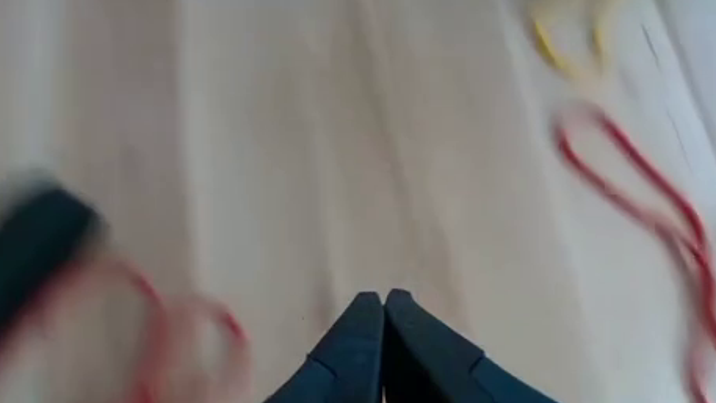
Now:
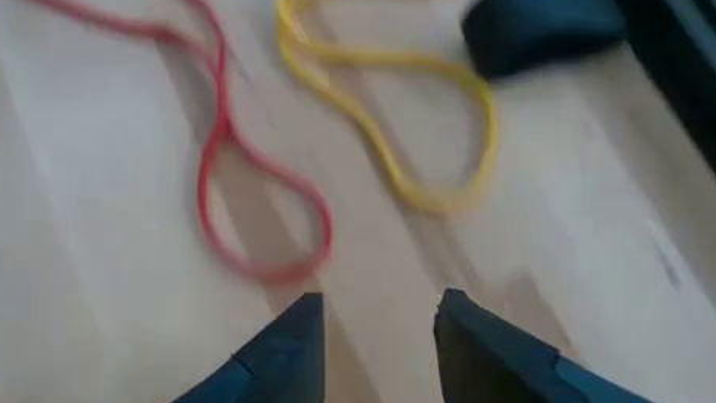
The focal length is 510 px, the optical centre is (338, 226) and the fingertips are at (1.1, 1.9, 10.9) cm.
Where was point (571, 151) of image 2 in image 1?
out of view
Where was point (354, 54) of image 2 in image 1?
out of view
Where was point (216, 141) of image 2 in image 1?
[699, 323]
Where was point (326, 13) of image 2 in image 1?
out of view
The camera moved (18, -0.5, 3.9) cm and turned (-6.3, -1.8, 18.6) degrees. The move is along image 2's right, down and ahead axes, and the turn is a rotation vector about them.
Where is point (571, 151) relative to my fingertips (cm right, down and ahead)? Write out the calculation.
In image 1: out of view, so can't triangulate
Estimated depth: about 15.6 cm
Right of the camera = (x - centre x) * depth / focal length = (571 - 338) * 15.6 / 510 = 7.1 cm
Down from the camera = (y - centre y) * depth / focal length = (151 - 226) * 15.6 / 510 = -2.3 cm
From the fingertips = (right, down, depth) - fingertips = (7.1, -2.3, 15.6) - (1.1, 1.9, 10.9) = (6.0, -4.2, 4.7) cm
Between the fingers? no
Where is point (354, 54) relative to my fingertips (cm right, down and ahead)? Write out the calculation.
In image 1: out of view, so can't triangulate
Estimated depth: about 15.7 cm
Right of the camera = (x - centre x) * depth / focal length = (354 - 338) * 15.7 / 510 = 0.5 cm
Down from the camera = (y - centre y) * depth / focal length = (54 - 226) * 15.7 / 510 = -5.3 cm
From the fingertips = (right, down, depth) - fingertips = (0.5, -5.3, 15.7) - (1.1, 1.9, 10.9) = (-0.6, -7.2, 4.8) cm
Between the fingers? no
